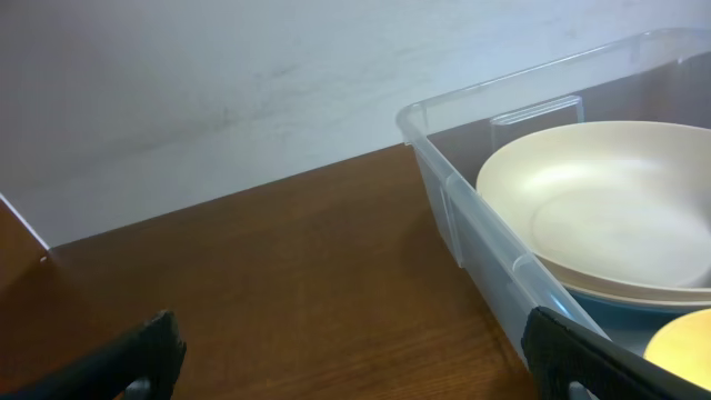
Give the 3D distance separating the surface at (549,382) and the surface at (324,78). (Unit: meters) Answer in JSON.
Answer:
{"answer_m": 0.552}
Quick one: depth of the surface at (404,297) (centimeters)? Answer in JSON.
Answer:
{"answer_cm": 33.1}
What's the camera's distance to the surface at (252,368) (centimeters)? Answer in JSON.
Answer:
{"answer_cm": 31.0}
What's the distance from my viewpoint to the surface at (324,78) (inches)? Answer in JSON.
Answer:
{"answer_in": 22.6}
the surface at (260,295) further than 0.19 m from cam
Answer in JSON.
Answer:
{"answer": true}
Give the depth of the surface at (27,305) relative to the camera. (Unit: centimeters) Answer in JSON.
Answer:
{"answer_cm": 51.2}
